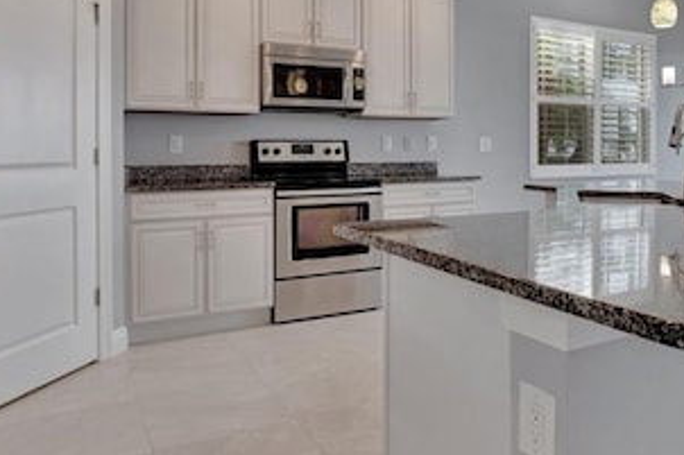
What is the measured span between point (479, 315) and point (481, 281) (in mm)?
260

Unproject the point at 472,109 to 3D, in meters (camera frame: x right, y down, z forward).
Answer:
(1.12, -1.01, 5.15)

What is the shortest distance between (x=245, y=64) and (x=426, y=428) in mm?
2944

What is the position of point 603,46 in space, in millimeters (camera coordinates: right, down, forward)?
(2586, -1786, 5773)

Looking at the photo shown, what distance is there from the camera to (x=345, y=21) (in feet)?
13.7

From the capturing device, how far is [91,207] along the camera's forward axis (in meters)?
3.26

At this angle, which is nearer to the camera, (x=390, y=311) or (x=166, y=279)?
(x=390, y=311)

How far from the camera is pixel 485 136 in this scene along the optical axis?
5.23m

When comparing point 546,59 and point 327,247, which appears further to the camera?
point 546,59

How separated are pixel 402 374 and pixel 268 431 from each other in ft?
3.65

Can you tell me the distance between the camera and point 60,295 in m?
3.14

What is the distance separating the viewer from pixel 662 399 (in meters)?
1.15

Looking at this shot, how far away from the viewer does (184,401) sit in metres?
2.89

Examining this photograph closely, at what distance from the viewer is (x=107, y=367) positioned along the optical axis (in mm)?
3344

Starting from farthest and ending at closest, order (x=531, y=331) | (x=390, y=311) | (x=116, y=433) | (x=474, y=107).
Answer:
(x=474, y=107) → (x=116, y=433) → (x=390, y=311) → (x=531, y=331)

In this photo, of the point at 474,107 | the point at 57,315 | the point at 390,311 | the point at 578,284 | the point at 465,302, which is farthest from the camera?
the point at 474,107

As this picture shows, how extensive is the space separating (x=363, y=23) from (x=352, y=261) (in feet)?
5.35

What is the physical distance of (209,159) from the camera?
4.20 m

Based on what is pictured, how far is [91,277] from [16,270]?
0.44 metres

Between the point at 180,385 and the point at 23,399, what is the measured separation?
63 cm

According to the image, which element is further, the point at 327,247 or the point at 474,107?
the point at 474,107

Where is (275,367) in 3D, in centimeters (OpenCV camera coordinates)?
(-31, 67, 327)

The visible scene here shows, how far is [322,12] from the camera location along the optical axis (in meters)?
4.09
